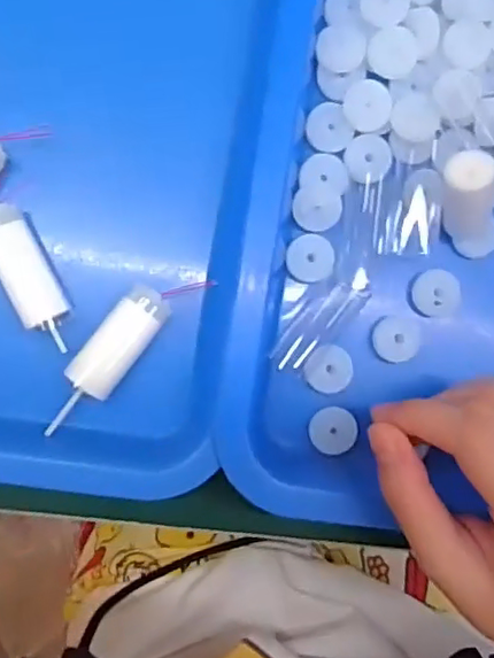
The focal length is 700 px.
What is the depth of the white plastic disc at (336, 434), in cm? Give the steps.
Opposite edges: (307, 431), (358, 431)
Physical span ≈ 2.3 cm
Apparent span = 358 − 307 = 51 px
Distance = focal length × physical span / apparent span = 700 × 2.3 / 51 = 31.6 cm
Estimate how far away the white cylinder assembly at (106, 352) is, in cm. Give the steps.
Opposite edges: (158, 293), (45, 436)
Physical span ≈ 7.5 cm
Apparent span = √((158 − 45)² + (436 − 293)²) = 182 px
Distance = focal length × physical span / apparent span = 700 × 7.5 / 182 = 28.8 cm
